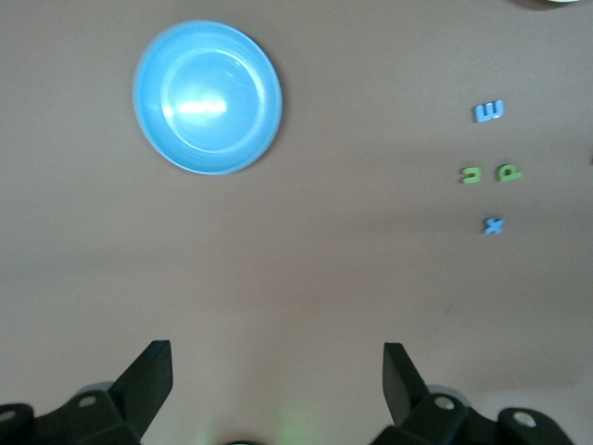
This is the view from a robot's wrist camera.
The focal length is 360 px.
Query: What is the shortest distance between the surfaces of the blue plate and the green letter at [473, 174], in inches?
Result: 11.0
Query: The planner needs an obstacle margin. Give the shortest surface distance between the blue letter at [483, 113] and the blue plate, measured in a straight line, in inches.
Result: 10.9
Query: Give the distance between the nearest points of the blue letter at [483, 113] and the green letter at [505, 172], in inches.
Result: 2.8
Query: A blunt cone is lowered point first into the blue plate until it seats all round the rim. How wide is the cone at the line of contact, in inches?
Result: 7.5
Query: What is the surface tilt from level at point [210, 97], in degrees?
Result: 1
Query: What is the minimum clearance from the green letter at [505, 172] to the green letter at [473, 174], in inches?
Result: 1.0
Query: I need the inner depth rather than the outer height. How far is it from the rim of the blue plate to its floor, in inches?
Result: 0.7
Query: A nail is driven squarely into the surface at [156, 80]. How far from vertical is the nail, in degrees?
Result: 25
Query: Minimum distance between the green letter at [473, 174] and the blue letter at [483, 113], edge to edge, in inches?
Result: 2.6
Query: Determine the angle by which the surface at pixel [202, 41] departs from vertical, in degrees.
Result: 69
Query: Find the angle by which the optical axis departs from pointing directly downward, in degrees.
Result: 15
